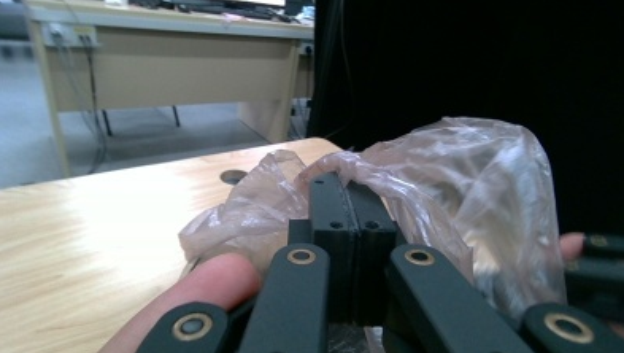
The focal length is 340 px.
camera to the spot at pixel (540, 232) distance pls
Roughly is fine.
0.12m
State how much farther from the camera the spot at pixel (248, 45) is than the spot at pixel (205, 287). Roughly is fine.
1.72m
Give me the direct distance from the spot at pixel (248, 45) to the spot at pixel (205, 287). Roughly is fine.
1.89m
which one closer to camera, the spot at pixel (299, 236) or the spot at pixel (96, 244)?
the spot at pixel (299, 236)
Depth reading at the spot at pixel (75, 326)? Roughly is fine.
0.29m
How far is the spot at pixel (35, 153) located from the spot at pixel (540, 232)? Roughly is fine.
2.21m
